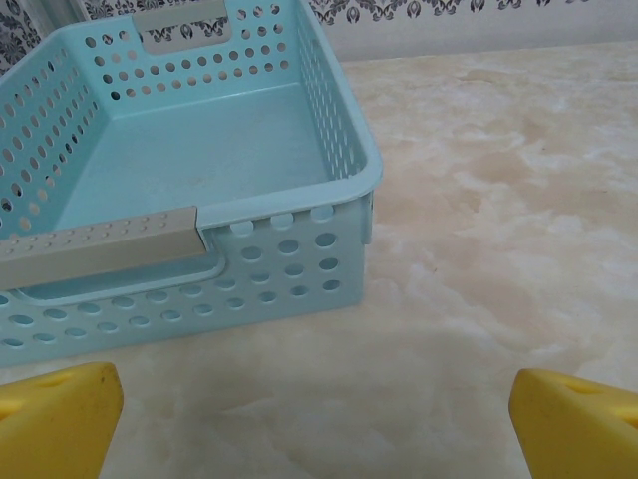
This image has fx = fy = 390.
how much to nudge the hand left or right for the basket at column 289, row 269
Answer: About 1.1 cm to the left, I think.
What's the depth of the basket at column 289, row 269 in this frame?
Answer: Maybe 16.3 cm.
